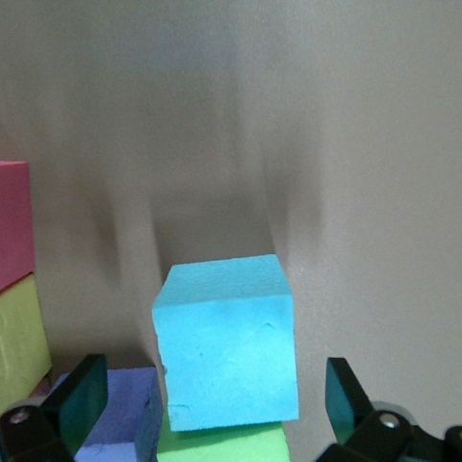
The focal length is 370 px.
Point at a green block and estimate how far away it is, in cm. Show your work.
Position in the image: (253, 443)
Opposite edges: (160, 437), (285, 437)
Span in the image = 285 - 160 = 125 px
Actual span ≈ 5.7 cm
Depth = focal length × actual span / span in the image = 370 × 5.7 / 125 = 16.9 cm
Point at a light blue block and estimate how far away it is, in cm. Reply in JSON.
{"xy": [223, 312], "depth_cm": 15.1}
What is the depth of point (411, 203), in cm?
20.4
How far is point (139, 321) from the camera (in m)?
0.215
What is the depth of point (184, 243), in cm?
20.5
